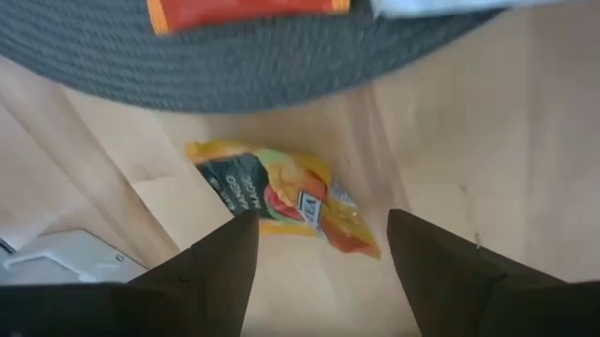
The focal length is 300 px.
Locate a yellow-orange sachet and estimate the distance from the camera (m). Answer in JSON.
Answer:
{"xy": [280, 198], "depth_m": 0.124}

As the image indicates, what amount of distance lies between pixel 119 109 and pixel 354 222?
11.7cm

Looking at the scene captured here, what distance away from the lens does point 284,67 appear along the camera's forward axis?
0.10 m

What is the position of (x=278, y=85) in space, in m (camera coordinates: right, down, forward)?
(-0.007, -0.030, 0.107)

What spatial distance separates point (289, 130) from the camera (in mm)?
121

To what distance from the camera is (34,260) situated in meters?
0.20

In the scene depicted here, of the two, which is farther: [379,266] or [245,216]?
[379,266]

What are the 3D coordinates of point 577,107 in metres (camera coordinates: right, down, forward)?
(0.084, -0.019, 0.090)

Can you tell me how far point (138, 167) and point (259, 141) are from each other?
2.97 inches

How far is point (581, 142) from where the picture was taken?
0.312 ft

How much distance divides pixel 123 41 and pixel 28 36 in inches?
1.90

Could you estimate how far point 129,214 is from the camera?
19.0 centimetres

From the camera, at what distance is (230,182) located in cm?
12.9

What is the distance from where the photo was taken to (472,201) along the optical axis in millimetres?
118

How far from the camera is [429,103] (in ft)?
0.33

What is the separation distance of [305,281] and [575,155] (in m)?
0.14

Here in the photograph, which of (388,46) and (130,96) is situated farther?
(130,96)

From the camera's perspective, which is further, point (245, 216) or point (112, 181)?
point (112, 181)
